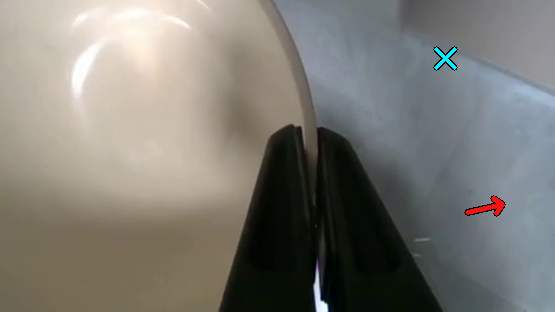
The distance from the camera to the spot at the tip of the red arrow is 22.5 in.
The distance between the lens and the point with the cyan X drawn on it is 23.5 in.
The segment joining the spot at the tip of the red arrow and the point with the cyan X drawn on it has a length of 8.2 in.
